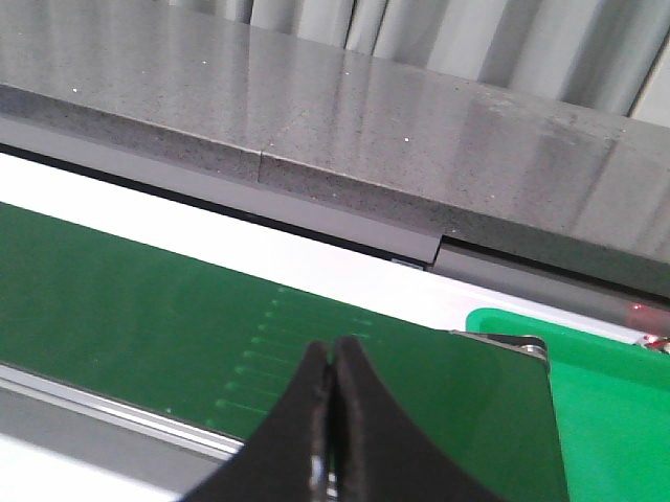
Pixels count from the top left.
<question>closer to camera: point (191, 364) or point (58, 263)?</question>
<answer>point (191, 364)</answer>
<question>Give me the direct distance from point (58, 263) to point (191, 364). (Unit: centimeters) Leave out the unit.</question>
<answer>14.4</answer>
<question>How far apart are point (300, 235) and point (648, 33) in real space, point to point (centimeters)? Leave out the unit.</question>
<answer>69.9</answer>
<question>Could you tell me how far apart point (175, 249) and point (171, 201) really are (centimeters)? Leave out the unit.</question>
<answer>9.0</answer>
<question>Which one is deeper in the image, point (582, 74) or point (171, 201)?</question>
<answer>point (582, 74)</answer>
